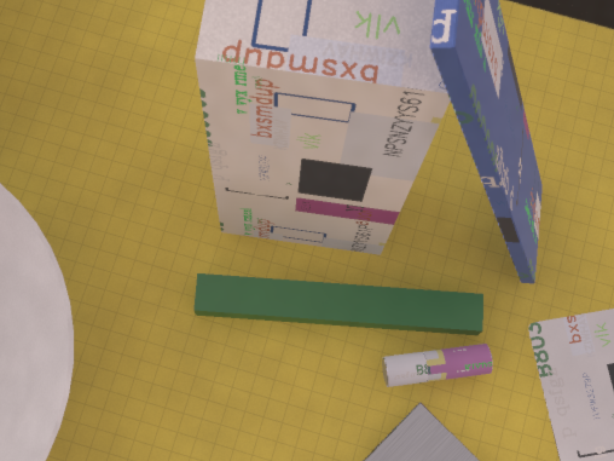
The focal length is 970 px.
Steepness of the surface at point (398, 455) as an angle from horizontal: 0 deg
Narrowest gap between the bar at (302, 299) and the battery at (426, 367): 0.005 m
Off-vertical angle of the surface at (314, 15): 90 deg
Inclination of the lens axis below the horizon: 73 deg
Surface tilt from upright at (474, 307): 90 deg
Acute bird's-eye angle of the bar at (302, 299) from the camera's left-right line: 4 deg
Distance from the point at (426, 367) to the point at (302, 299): 0.066 m
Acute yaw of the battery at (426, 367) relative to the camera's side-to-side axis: 8 deg
